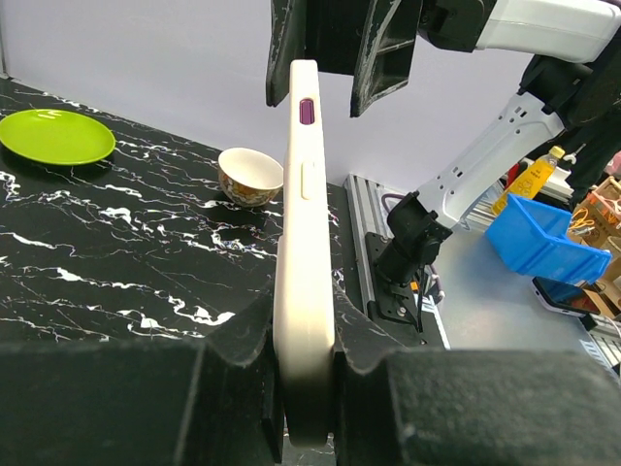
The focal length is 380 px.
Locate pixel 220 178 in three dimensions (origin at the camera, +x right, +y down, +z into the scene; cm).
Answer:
(-14.6, -9.4, 60.8)

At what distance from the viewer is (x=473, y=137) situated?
0.84 metres

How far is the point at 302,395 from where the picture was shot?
82 mm

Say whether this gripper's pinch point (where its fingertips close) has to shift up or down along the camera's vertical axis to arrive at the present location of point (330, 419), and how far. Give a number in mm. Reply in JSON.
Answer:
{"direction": "down", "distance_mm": 23}

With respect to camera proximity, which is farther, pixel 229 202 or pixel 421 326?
pixel 229 202

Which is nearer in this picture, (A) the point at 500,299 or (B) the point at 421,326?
(B) the point at 421,326

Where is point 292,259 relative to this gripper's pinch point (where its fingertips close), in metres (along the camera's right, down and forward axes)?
(-0.003, -0.014, -0.058)

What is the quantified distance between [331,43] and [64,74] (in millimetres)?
713

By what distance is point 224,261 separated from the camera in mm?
538

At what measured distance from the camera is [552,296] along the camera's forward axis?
2.596 ft

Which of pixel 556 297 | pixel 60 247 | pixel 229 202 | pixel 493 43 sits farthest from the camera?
pixel 556 297

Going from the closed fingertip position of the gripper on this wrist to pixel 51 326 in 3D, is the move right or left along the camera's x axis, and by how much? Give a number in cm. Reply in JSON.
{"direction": "left", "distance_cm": 26.4}

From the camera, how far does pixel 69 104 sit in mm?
675

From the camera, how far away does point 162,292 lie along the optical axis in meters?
0.46

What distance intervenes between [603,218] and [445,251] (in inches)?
128.29

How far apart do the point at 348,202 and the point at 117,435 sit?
797mm

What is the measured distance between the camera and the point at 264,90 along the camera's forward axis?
0.76 meters

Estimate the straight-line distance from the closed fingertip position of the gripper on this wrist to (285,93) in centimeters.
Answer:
11.3

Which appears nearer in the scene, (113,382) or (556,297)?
(113,382)

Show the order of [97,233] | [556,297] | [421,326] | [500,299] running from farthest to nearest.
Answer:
1. [556,297]
2. [500,299]
3. [421,326]
4. [97,233]

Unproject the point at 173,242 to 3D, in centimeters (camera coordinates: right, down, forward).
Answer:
(-19.4, 0.8, 52.8)

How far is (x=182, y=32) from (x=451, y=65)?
51.6 cm

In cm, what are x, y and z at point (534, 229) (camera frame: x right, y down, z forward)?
(46.3, -1.4, 78.3)

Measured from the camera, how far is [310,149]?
12.1 cm

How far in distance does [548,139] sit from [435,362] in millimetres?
533

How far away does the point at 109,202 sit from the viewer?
538 millimetres

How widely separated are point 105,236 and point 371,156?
58.2 cm
